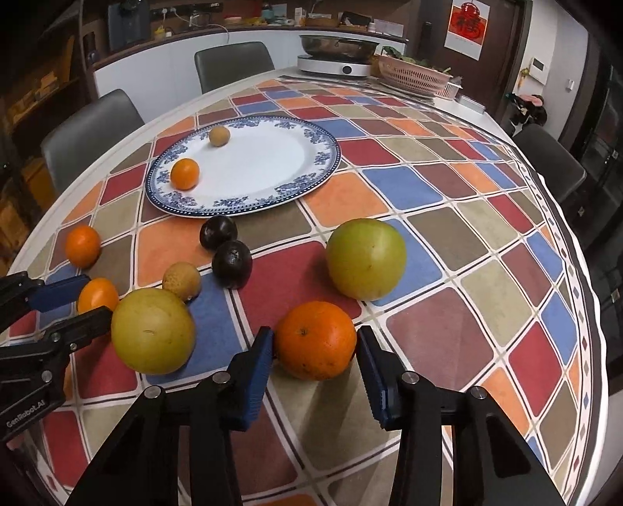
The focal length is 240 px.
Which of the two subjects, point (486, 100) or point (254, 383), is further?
point (486, 100)

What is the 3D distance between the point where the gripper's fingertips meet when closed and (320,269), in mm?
51

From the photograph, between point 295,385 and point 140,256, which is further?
point 140,256

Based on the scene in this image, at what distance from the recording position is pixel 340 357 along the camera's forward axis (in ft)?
0.340

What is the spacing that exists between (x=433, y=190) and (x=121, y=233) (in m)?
0.329

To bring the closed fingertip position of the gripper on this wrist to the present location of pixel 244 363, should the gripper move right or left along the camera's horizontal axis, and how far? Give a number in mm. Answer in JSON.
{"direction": "left", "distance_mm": 29}

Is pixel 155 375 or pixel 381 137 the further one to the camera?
pixel 381 137

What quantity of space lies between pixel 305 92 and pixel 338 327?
1.758 ft

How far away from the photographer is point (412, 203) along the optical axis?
0.709ft

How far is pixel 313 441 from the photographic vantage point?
0.103m

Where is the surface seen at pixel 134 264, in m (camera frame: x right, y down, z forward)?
(-0.150, -0.003, 0.157)

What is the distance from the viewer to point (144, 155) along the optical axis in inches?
10.40

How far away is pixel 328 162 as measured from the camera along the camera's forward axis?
22.4 centimetres

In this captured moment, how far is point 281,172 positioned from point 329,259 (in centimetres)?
13.1

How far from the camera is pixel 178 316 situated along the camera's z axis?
0.104 metres

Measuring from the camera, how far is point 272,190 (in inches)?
7.76

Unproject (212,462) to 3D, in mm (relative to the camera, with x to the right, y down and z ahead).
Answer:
(-26, 48, 41)

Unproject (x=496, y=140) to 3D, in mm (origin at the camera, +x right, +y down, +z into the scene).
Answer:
(482, -339, 435)

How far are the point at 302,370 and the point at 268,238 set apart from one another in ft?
0.350

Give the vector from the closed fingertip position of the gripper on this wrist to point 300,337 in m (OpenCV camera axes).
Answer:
(-0.008, -0.005, -0.024)

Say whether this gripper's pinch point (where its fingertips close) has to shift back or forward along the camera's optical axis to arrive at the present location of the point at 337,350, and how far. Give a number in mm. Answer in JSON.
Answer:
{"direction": "back", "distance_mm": 26}

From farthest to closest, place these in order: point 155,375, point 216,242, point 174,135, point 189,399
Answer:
point 174,135 → point 216,242 → point 155,375 → point 189,399

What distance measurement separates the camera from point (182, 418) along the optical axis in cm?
6.0

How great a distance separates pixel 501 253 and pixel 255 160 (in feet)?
0.917

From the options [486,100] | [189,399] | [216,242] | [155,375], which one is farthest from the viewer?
[486,100]

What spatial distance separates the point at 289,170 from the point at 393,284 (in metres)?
0.161

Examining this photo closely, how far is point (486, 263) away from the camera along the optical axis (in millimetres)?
181
